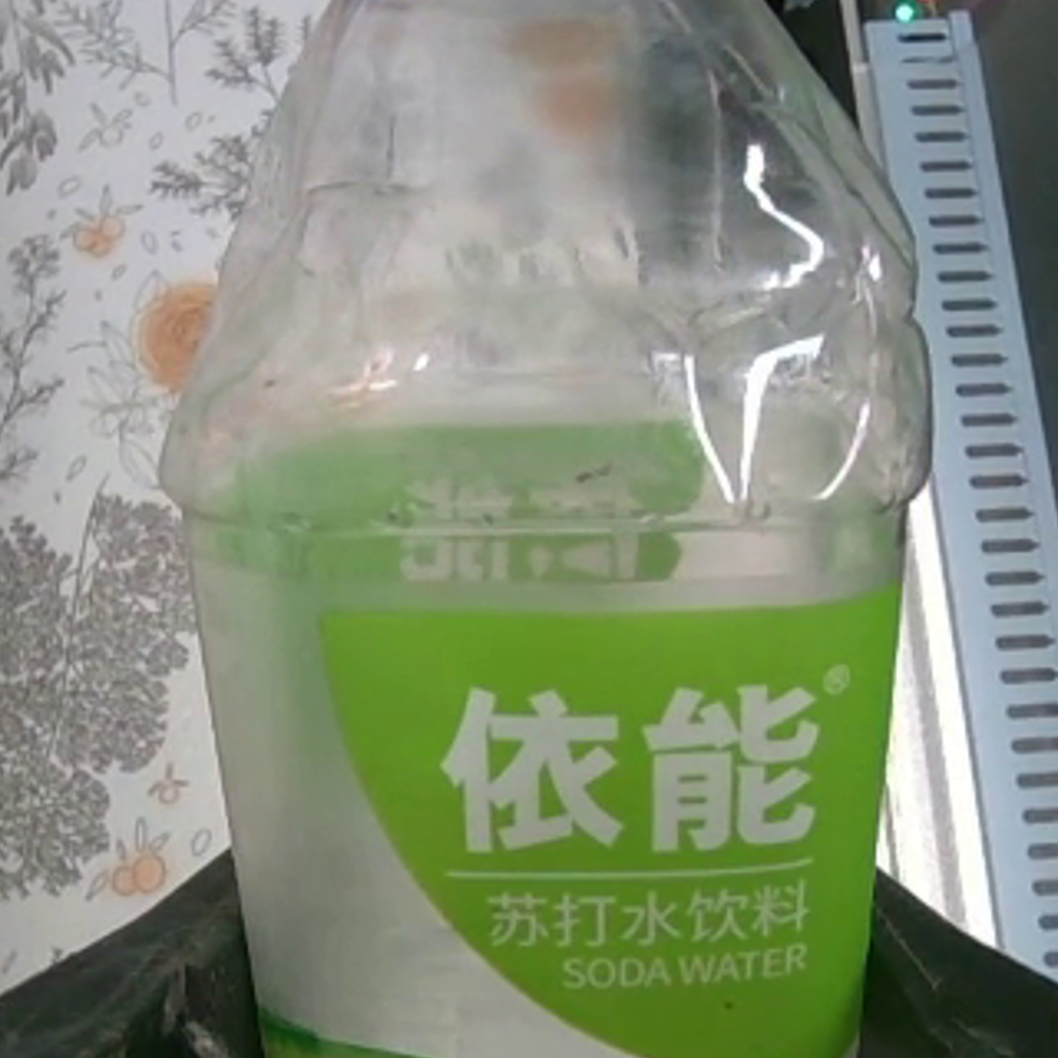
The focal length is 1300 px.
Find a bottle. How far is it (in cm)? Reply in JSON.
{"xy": [547, 451], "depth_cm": 8.2}
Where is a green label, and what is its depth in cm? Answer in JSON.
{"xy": [629, 798], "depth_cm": 8.9}
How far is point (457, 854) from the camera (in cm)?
9.1
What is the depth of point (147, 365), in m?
0.43
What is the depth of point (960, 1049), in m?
0.09
